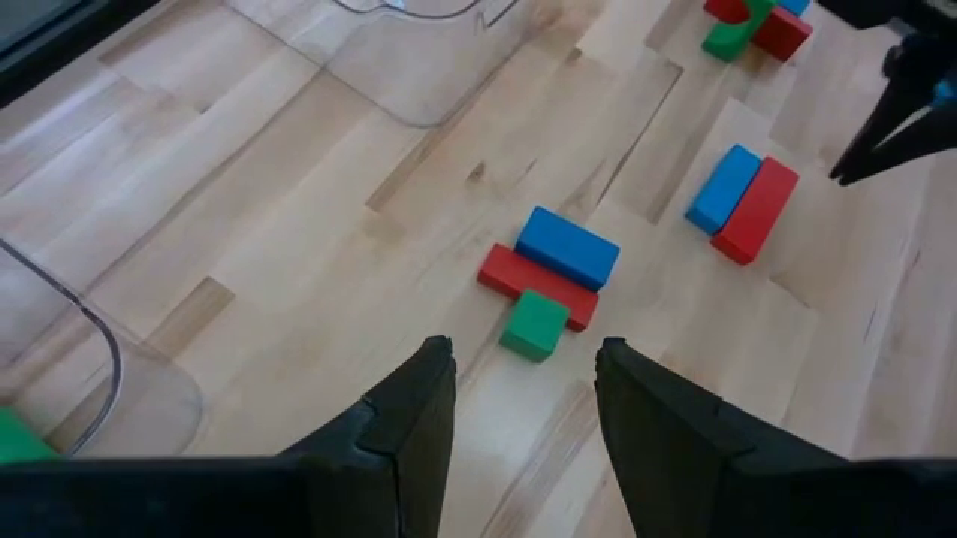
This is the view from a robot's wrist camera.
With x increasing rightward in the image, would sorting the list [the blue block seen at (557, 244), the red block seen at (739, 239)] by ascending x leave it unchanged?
yes

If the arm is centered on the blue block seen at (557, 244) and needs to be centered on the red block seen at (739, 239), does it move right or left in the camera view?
right

